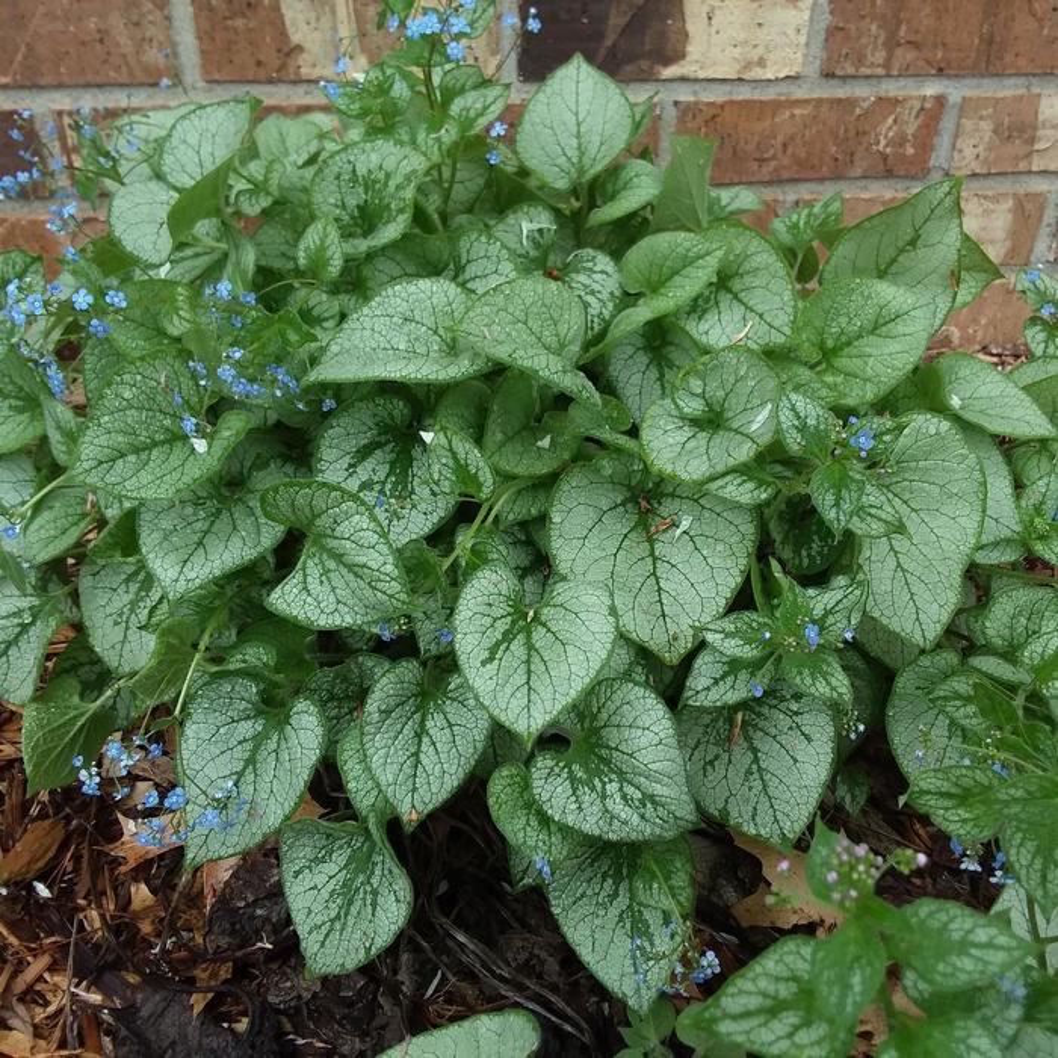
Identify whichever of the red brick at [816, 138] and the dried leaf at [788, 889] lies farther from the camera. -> red brick
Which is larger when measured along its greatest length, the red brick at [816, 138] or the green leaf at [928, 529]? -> red brick
